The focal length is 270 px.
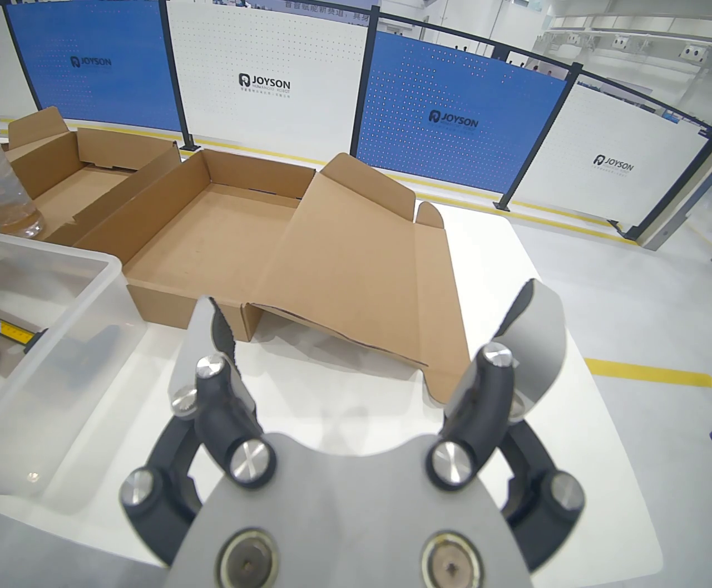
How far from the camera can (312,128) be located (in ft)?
7.385

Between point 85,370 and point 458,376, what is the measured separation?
14.55 inches

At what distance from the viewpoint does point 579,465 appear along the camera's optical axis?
26.1cm

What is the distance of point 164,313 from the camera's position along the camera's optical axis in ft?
0.925

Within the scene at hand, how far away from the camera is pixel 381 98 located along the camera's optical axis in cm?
203.8

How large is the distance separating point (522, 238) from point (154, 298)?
2489 mm

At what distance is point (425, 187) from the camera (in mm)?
2471

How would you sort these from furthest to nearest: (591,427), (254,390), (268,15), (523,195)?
(523,195) > (268,15) > (591,427) > (254,390)

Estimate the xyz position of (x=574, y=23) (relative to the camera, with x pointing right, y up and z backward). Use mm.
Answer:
(2230, 2625, -2371)

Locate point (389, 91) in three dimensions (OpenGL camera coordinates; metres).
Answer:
(0.271, 1.467, -1.991)

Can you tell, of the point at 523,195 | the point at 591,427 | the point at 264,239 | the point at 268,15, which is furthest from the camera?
the point at 523,195

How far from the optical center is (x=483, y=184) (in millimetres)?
2445

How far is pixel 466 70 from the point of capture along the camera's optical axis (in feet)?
6.038

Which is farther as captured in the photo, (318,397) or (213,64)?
(213,64)

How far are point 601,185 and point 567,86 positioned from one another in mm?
996

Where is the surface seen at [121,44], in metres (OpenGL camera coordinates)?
(-1.827, 1.872, -1.851)

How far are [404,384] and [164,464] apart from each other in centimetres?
26.0

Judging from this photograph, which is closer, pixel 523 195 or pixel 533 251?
pixel 533 251

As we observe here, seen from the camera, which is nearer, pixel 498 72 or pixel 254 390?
pixel 254 390

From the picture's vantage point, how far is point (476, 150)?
7.309 feet

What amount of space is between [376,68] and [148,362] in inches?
92.76

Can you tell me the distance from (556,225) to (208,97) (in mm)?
3276

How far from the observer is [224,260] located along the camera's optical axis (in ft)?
1.248
